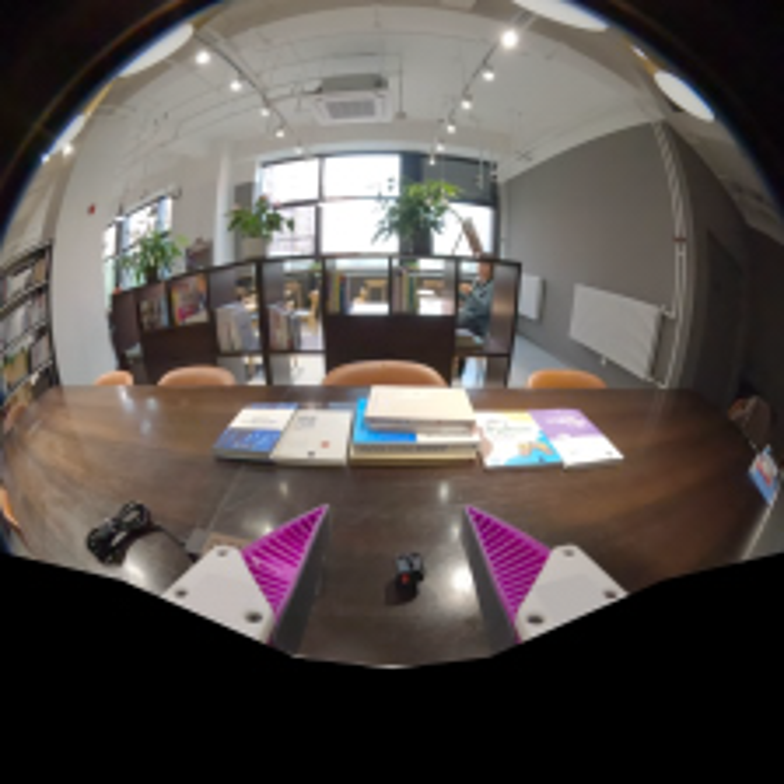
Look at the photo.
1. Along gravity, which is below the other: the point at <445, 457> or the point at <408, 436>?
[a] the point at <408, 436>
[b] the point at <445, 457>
b
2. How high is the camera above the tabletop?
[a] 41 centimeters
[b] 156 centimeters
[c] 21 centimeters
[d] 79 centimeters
a
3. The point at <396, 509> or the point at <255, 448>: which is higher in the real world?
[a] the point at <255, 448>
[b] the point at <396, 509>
a
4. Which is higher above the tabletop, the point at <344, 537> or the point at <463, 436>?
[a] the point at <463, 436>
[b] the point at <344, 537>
a
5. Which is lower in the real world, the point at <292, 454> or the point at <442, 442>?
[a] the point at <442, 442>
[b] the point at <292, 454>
b
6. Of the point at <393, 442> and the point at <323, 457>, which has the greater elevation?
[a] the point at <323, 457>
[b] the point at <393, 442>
b
